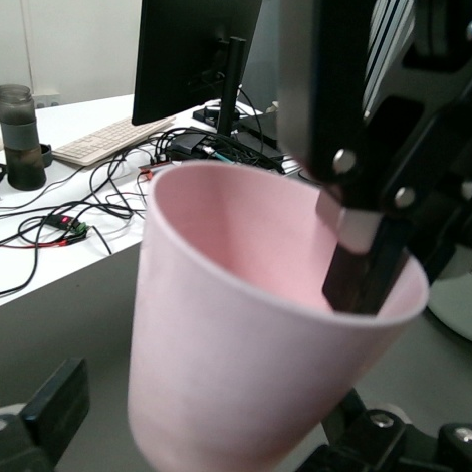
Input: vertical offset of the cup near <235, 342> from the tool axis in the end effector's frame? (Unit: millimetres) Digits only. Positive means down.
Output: -43
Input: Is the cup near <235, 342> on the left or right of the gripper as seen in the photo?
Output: right
